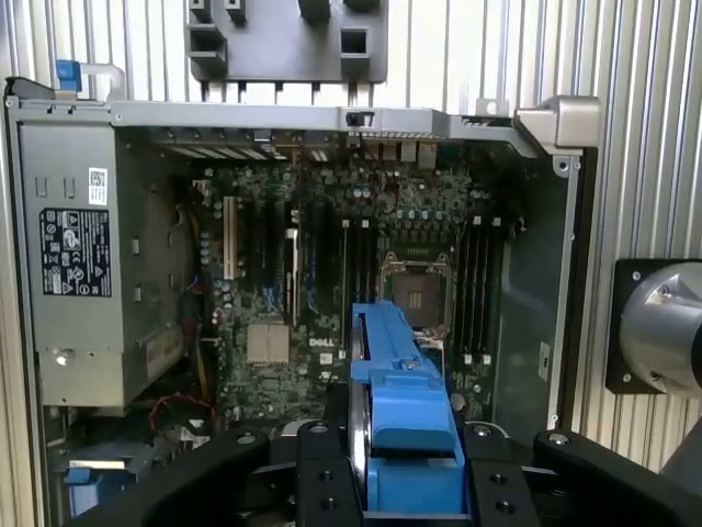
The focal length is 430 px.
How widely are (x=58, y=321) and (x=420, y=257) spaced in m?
0.330

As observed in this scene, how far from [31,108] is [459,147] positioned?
0.363 m

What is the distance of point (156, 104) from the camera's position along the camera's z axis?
29.3 centimetres

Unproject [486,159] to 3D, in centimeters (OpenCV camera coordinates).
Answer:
(14.0, -11.1, 44.8)

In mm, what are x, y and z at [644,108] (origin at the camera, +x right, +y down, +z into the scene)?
(317, -171, 462)

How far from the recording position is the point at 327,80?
451 millimetres

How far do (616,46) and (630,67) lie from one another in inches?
1.04

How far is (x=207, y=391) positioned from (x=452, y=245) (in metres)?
0.291

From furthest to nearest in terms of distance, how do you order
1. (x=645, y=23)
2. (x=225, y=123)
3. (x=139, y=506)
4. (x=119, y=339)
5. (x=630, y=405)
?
(x=630, y=405) → (x=645, y=23) → (x=119, y=339) → (x=225, y=123) → (x=139, y=506)

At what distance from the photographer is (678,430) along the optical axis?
518 millimetres

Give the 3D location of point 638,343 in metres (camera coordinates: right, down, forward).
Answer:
(0.315, 0.085, 0.469)

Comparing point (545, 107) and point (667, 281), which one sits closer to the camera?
point (545, 107)

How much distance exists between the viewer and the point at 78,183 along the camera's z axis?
0.304 metres

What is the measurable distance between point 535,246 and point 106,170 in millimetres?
353

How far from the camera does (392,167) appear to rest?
0.446 m

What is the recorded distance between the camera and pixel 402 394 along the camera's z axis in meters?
0.104

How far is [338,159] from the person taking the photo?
17.31 inches

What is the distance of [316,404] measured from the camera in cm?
48.3

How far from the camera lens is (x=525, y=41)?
45.1 centimetres

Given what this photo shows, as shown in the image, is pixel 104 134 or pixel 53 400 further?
pixel 53 400

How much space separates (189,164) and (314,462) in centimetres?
40.4

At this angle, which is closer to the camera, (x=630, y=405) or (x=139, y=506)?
(x=139, y=506)

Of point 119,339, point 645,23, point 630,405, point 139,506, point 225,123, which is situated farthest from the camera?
point 630,405
